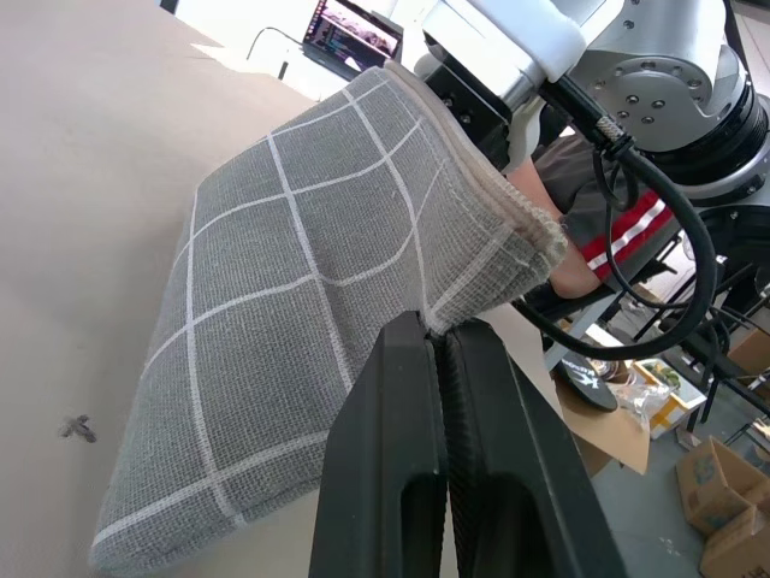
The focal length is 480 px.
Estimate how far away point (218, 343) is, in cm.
12.7
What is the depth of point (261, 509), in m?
0.107
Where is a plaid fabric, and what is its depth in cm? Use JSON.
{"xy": [362, 216], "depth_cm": 14.9}
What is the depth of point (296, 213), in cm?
15.8
